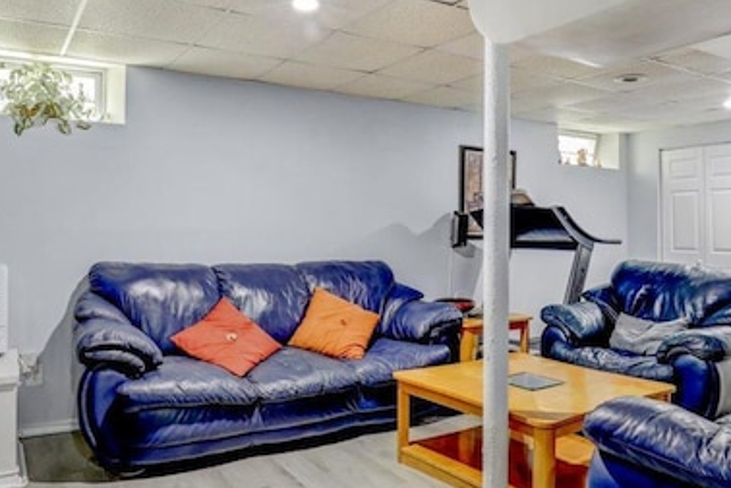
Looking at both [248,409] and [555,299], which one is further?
[555,299]

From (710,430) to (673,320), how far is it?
9.84 feet

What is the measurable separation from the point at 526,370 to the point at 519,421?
87 centimetres

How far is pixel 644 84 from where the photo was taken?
4.65 meters

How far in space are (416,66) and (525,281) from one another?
9.16 ft

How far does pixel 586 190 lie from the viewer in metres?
6.62

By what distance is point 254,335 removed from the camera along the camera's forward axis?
3.84 m

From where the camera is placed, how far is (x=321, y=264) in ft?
15.6

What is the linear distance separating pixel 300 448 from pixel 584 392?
5.13 ft

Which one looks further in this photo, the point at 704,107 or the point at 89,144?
the point at 704,107

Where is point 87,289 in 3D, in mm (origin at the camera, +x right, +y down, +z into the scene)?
(-1761, 292, 3983)

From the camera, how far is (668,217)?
6.53 metres

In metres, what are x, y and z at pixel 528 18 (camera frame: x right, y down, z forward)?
(0.65, -0.89, 2.51)

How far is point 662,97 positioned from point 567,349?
222 cm

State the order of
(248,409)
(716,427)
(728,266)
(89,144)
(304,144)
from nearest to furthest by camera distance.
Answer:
(716,427)
(248,409)
(89,144)
(304,144)
(728,266)

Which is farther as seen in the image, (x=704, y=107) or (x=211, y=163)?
(x=704, y=107)

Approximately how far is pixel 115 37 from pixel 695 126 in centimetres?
540

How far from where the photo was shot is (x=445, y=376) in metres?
3.34

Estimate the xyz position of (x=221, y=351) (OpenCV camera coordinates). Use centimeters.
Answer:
(-84, 63, 364)

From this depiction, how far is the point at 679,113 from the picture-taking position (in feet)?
18.8

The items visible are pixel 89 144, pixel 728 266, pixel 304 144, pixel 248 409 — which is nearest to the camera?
pixel 248 409

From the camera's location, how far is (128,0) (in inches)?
119

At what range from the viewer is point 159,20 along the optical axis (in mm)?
3298
